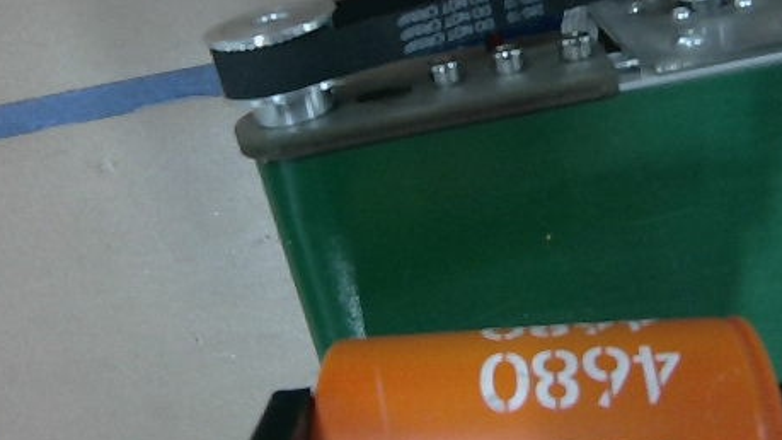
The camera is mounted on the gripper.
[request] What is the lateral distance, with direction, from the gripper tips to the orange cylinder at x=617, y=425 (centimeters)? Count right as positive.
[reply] +1.1
